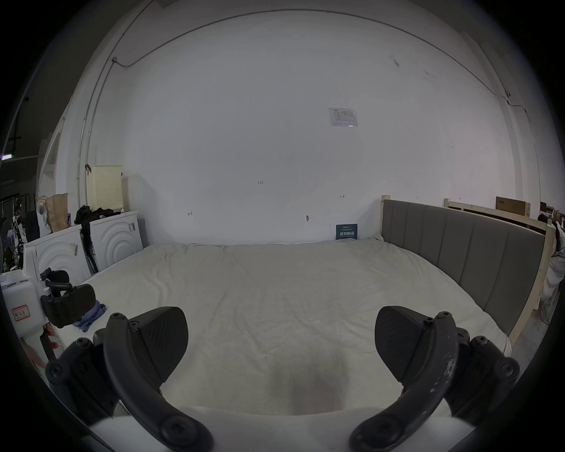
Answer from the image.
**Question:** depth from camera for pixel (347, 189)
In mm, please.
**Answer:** about 1176 mm

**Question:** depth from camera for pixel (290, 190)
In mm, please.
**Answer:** about 1203 mm

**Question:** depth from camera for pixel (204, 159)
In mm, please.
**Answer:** about 1187 mm

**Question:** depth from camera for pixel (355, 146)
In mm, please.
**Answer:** about 1104 mm

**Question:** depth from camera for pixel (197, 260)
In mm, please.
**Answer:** about 915 mm

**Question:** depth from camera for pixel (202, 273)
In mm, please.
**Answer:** about 755 mm

